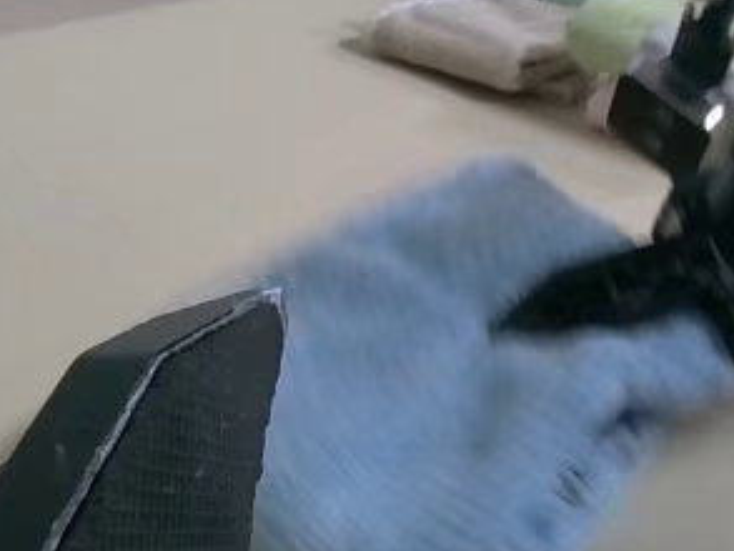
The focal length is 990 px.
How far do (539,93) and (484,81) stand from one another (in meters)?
0.048

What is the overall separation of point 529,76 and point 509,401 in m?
0.410

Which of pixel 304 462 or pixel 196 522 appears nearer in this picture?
pixel 196 522

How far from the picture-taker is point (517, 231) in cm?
31.6

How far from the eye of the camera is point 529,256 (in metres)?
0.310

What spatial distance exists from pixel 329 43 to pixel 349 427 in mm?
473

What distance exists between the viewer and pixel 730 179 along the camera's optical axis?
30.8 centimetres

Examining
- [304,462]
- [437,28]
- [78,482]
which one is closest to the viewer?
[78,482]

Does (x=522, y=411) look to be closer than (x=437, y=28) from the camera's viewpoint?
Yes

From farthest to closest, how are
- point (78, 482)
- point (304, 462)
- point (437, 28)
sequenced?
point (437, 28)
point (304, 462)
point (78, 482)

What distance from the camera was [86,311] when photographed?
33.0 cm

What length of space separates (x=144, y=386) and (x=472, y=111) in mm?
538

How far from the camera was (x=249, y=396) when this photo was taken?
0.097 m

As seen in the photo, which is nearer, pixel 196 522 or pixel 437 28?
pixel 196 522

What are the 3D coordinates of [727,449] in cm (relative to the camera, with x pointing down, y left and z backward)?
(5.8, -11.7, -31.1)

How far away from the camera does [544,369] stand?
0.263 metres

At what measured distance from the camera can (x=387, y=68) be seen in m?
0.649

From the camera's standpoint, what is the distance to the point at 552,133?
23.04 inches

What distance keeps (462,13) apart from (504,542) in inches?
20.32

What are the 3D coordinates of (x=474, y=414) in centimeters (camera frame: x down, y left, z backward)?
(3.6, -2.8, -25.4)

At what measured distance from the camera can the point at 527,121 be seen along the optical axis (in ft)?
1.959

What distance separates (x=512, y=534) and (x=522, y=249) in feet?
0.378

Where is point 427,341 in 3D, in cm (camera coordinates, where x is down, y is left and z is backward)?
(1.9, -1.7, -27.8)
